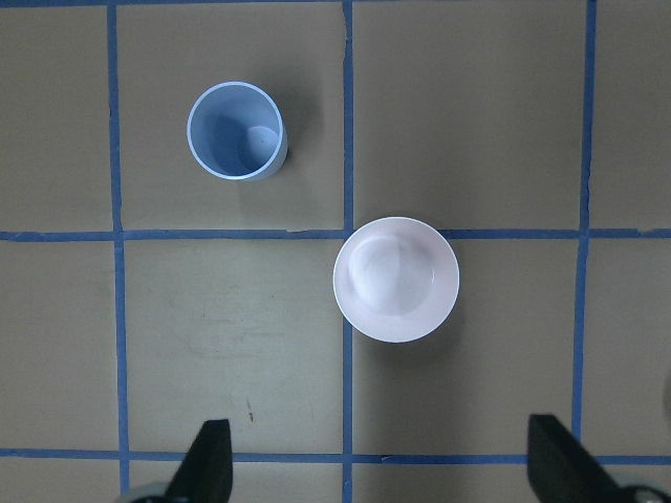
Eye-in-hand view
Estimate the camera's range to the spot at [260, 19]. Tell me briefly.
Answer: Roughly 49.0 cm.
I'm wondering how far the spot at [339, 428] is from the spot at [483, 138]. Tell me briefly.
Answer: That's roughly 33.7 cm.
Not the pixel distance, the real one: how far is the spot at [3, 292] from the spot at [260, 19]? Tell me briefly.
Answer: Straight line: 39.4 cm.
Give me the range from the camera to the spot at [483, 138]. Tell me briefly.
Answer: About 49.3 cm from the camera.
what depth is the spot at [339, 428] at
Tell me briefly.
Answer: 51.8 cm.
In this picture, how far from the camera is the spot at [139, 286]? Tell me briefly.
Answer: I'd say 51.2 cm.
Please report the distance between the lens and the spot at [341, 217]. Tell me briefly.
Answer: About 50.2 cm from the camera.
